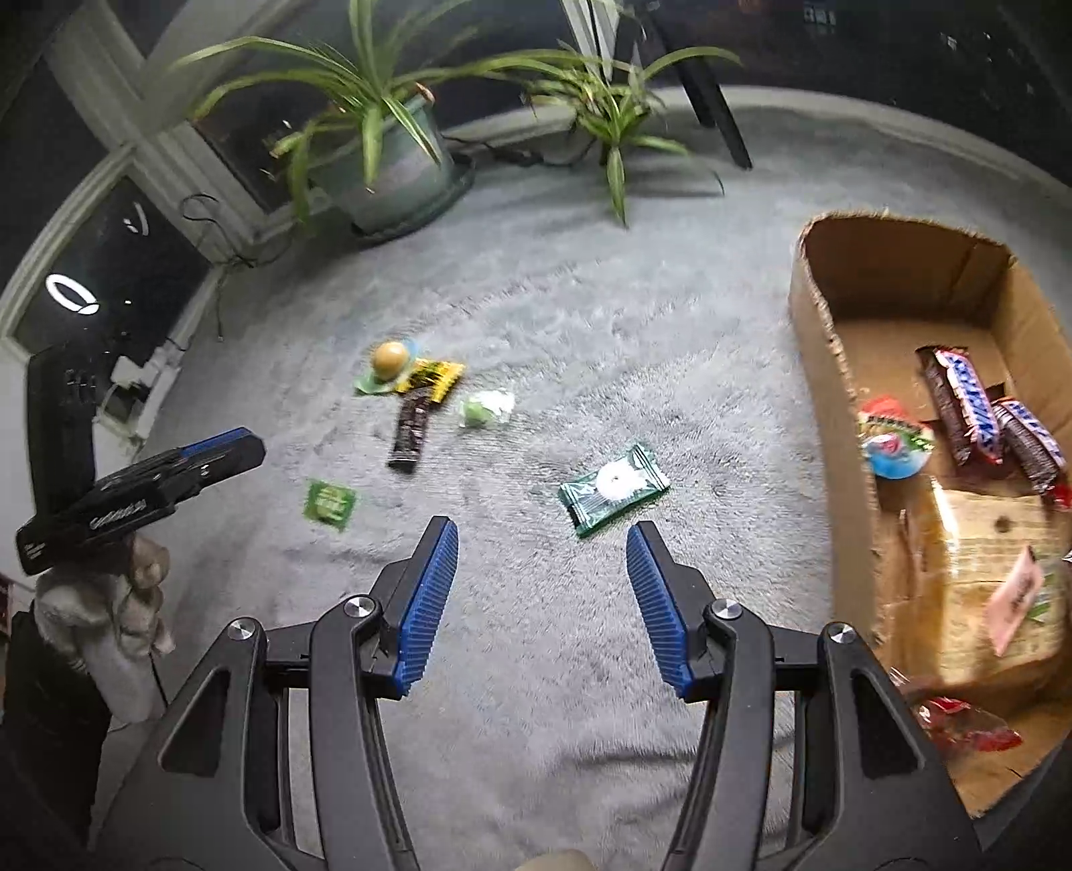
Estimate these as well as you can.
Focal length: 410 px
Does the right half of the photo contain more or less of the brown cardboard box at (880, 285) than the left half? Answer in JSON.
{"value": "more"}
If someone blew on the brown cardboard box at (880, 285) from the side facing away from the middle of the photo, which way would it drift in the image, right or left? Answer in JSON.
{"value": "left"}
